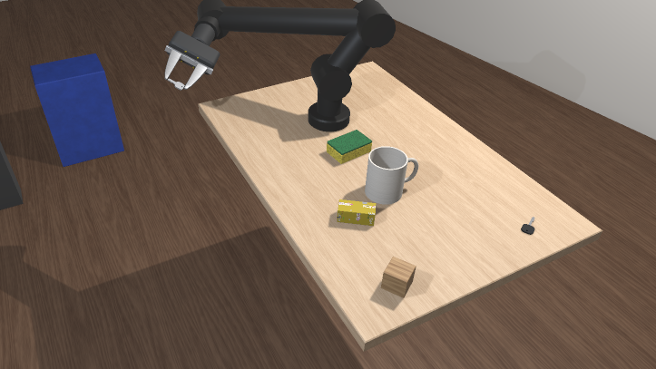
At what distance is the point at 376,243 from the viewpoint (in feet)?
3.615

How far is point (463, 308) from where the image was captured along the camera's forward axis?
2063 mm

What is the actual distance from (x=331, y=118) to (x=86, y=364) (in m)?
1.237

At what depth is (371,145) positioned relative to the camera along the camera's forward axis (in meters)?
1.335

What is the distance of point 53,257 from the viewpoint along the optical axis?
2.157 m

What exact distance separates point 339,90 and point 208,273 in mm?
1125

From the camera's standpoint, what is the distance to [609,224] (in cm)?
247.1

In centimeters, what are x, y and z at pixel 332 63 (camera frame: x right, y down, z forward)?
(1.1, -30.7, 132.4)

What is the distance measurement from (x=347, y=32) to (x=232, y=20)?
0.335 metres

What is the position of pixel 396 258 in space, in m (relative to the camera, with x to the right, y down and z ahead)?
(0.129, 0.141, 1.008)

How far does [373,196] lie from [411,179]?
10.4cm

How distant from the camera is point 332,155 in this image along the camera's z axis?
1.320m

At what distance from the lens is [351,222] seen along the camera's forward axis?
1141mm

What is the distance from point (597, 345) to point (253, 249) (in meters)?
1.359

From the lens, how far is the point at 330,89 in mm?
1334

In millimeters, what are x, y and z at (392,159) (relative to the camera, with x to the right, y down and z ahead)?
(148, -59, 1214)

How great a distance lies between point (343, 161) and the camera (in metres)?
1.301
